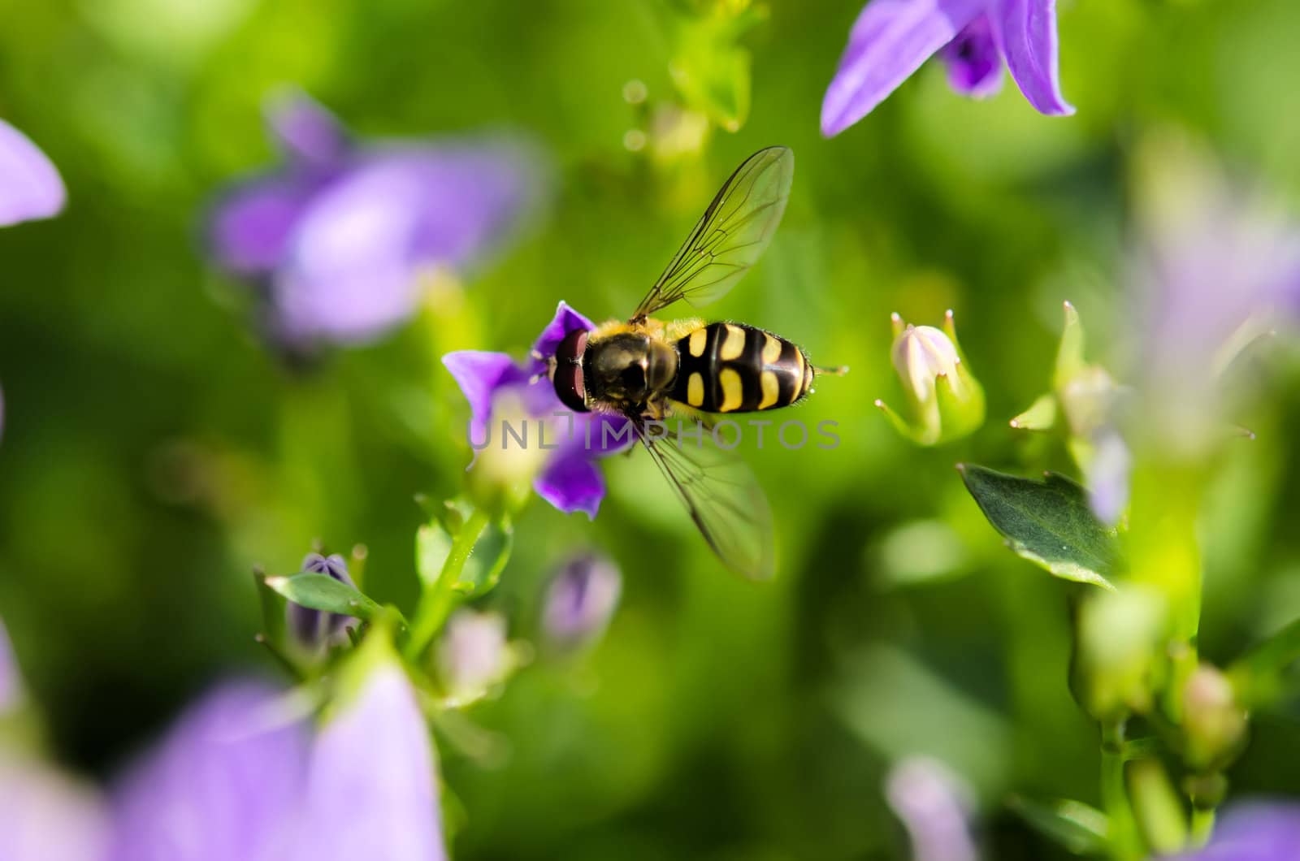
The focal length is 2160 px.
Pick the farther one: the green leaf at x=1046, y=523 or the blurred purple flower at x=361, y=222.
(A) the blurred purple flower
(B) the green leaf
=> (A) the blurred purple flower
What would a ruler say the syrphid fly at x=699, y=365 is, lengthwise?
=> 0.017 m
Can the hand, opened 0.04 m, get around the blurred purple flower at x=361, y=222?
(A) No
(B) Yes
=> (B) Yes
